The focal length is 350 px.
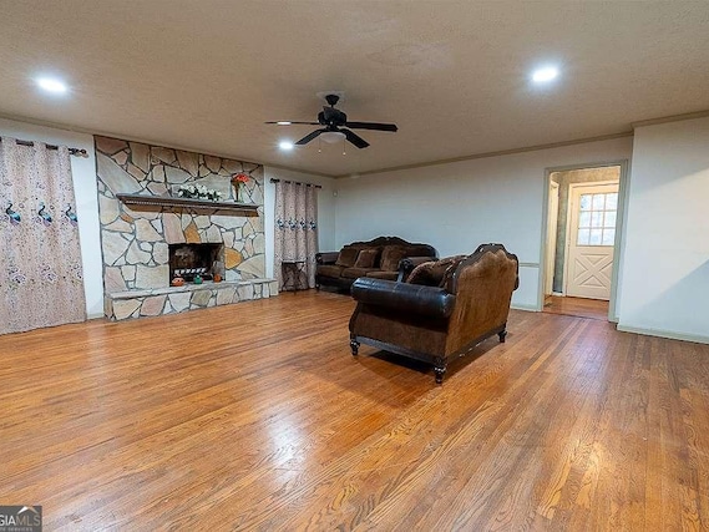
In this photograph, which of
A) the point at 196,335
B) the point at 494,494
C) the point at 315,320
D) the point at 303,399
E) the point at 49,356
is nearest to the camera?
the point at 494,494

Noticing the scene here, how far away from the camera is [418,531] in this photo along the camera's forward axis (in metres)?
1.39

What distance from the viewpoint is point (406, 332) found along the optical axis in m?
3.00

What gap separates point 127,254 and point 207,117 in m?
2.49

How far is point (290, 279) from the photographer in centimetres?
739

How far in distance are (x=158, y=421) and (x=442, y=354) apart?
6.57 feet

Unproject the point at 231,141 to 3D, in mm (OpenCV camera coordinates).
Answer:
(-1787, -1810, 5154)

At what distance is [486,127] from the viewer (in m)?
4.33

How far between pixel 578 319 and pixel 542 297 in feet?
2.13

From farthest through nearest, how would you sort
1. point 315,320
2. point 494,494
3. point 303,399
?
point 315,320 → point 303,399 → point 494,494

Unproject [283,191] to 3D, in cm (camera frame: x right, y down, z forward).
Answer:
(-141, -149, 705)

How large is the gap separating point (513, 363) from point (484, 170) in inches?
145

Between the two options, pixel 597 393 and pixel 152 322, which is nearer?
pixel 597 393

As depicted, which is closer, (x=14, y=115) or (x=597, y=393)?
(x=597, y=393)

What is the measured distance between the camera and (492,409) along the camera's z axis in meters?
2.35

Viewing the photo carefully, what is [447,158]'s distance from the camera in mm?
6124

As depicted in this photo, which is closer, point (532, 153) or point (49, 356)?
point (49, 356)

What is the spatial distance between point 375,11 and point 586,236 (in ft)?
20.4

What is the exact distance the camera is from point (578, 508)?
4.89 ft

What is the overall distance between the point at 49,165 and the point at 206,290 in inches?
97.2

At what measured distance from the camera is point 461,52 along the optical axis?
256 centimetres

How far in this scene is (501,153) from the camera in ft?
18.3

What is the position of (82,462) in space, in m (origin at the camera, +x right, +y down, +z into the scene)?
(-1.37, 0.99, 1.81)
